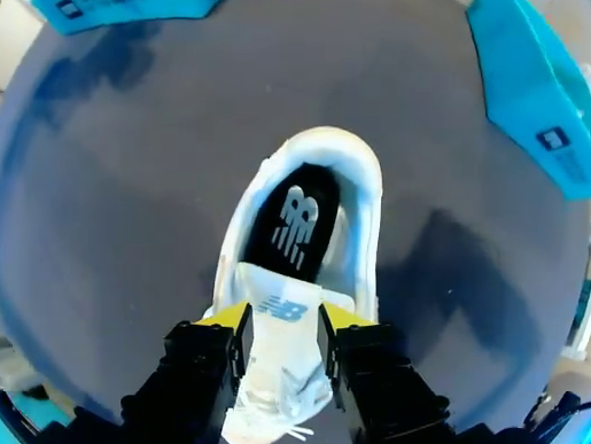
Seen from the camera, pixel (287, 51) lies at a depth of 21.9 cm.
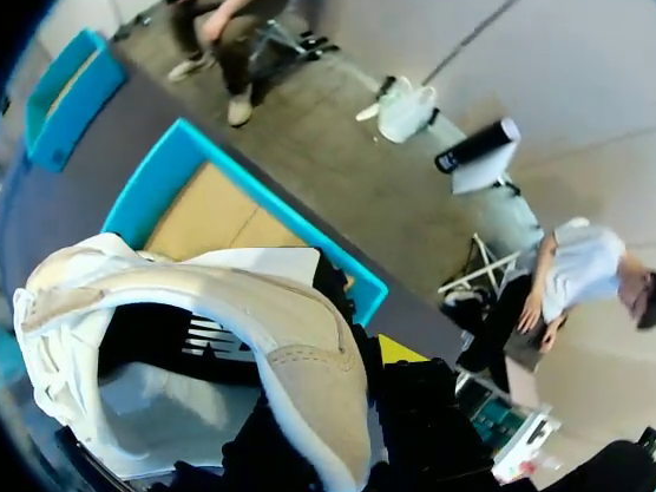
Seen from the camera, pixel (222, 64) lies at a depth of 78.5 cm.
